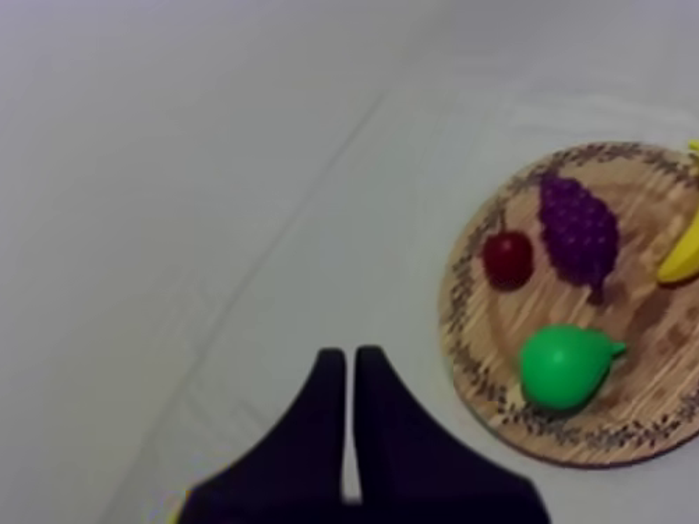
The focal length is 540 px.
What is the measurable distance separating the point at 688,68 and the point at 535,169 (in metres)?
0.246

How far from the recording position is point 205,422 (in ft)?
2.203

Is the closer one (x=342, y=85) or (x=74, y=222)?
(x=74, y=222)

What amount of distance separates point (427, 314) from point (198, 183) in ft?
1.103

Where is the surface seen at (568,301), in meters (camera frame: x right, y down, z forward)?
(0.212, 0.038, 0.492)

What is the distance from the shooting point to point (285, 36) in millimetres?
699

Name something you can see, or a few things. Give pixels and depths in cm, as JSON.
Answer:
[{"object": "board", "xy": [669, 335], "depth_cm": 42.1}]

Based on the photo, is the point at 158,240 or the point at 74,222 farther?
the point at 158,240

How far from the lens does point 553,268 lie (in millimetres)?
511

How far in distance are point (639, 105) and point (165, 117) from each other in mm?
576

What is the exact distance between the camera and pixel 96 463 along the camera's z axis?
25.89 inches

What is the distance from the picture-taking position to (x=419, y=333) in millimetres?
573

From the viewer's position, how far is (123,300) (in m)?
0.646

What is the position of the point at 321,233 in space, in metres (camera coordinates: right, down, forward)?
(-0.038, -0.039, 0.738)

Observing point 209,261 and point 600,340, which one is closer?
point 600,340

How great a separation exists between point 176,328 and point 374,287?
0.277m

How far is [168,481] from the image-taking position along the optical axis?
65.5 cm

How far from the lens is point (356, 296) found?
650 mm
